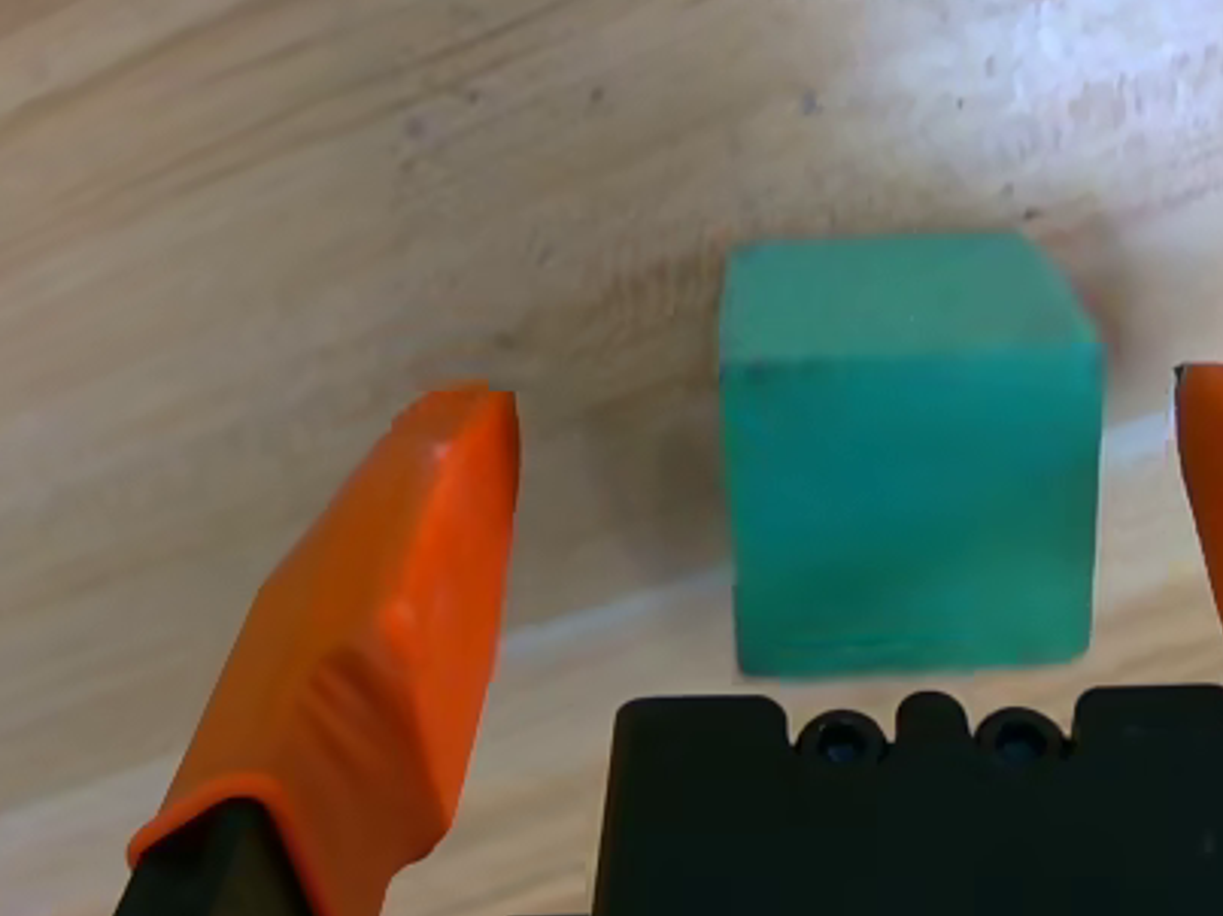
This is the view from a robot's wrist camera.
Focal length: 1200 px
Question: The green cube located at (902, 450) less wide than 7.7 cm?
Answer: yep

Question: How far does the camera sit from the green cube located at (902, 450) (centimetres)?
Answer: 12.5 cm

